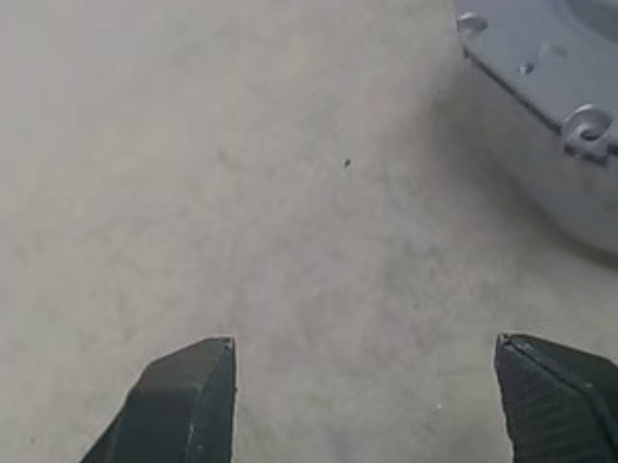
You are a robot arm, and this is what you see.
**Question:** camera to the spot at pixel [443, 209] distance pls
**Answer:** Estimated at 14.9 centimeters.

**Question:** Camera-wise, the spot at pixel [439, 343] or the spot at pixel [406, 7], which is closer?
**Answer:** The spot at pixel [439, 343], I think.

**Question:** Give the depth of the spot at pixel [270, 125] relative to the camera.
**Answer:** It's about 18.0 centimeters away.

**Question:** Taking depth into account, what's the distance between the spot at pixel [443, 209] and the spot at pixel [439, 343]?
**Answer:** roughly 3.1 centimeters

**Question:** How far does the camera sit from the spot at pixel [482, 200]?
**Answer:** Around 14.8 centimeters.

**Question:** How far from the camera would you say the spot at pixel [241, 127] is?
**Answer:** That's 18.2 centimeters.

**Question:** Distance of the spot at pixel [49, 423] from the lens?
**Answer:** 13.8 centimeters.

